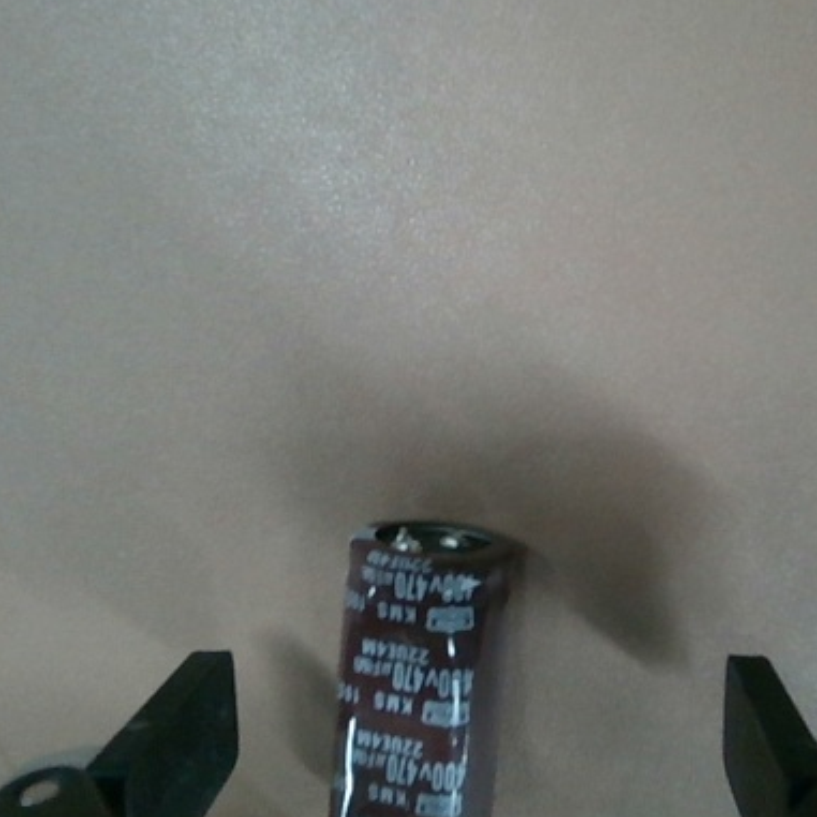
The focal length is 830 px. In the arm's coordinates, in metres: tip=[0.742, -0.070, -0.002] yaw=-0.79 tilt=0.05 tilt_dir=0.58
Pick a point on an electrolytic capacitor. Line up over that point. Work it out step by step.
Electrolytic capacitor: at (414, 700)
Going straight down, the gripper lands at: (480, 700)
Gap right in the image: about -0.010 m
Gap up in the image: about 0.010 m
Image right, in the arm's axes = (cos(yaw), sin(yaw)) = (cos(-0.79), sin(-0.79)) = (0.704, -0.710)
Image up, in the arm's axes = (-sin(yaw), cos(yaw)) = (0.710, 0.704)
Move = gap right * image right + gap up * image up = -0.010 * (0.704, -0.710) + 0.010 * (0.710, 0.704) = (0.000, 0.014) m
Target = tip + move = (0.742, -0.070) + (0.000, 0.014) = (0.742, -0.056) m
Length of the move = sqrt(0.000^2 + 0.014^2) = 0.014 m
Lined up already (within 0.02 m)? 0.014 < 0.02, so yes
